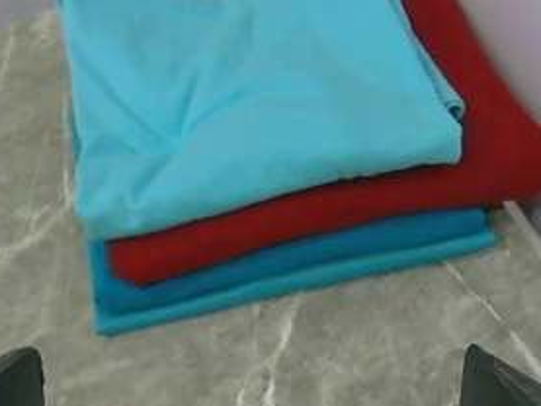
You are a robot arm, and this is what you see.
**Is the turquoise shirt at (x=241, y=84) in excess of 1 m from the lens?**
no

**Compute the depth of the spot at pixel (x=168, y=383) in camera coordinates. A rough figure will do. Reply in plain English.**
Its depth is about 0.42 m.

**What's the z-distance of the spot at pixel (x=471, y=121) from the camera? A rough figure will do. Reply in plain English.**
The depth is 0.45 m.

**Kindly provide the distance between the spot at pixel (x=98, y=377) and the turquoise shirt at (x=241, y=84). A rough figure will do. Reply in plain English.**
About 0.19 m apart.

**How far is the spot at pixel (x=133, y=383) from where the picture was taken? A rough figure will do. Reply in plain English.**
Close to 0.42 m.

